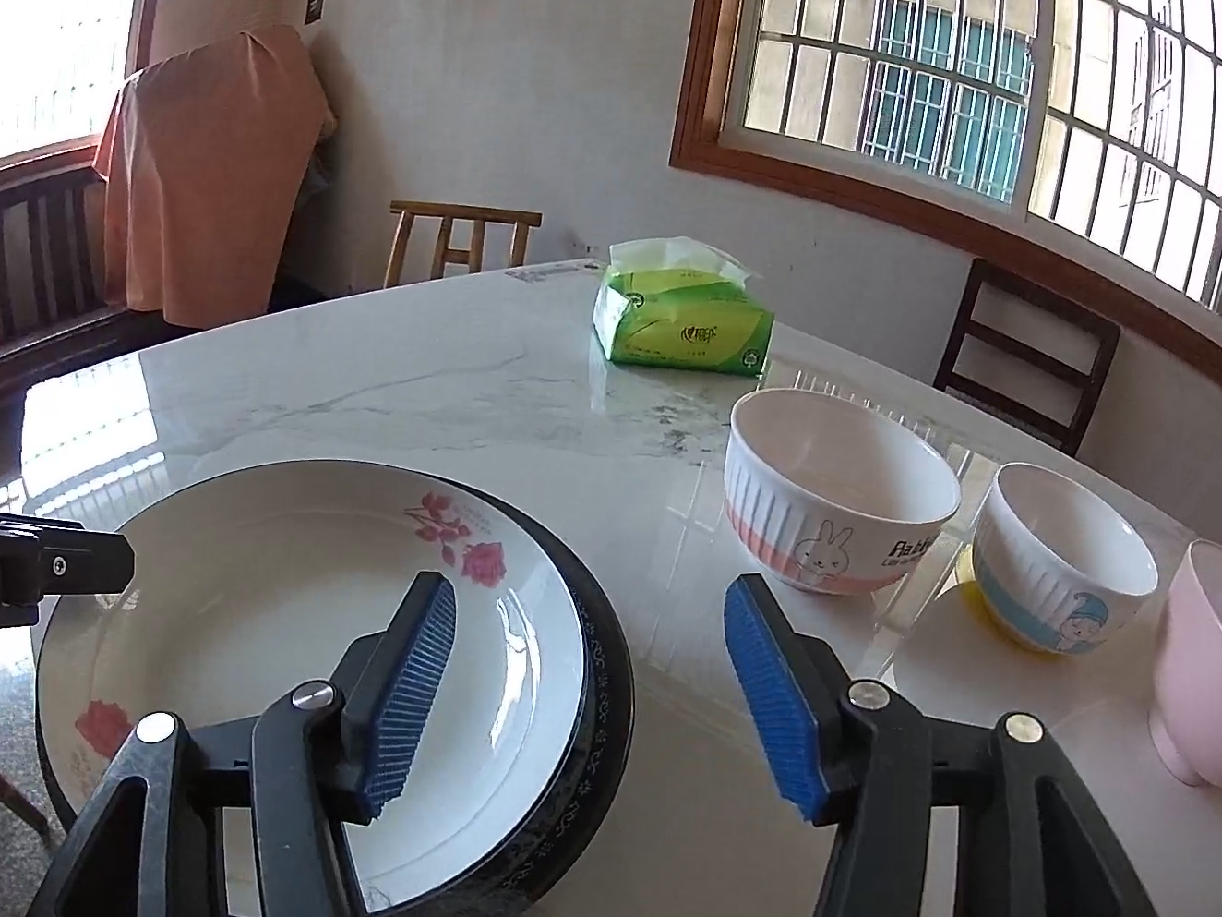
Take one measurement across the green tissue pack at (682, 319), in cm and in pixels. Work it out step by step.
True size: about 10.6 cm
Edges: (678, 369), (690, 239)
Size in the image = sqrt((690 - 678)^2 + (369 - 239)^2) = 131 px
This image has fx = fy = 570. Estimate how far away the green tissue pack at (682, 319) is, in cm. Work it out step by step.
Distance from the camera = focal length * true size / size in the image = 570 * 10.6 / 131 = 46.1 cm
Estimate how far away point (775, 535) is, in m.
0.217
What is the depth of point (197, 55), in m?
1.403
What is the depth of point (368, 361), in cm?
39.4
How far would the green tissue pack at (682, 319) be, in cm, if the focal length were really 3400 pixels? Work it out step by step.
Distance from the camera = focal length * true size / size in the image = 3400 * 10.6 / 131 = 275.1 cm
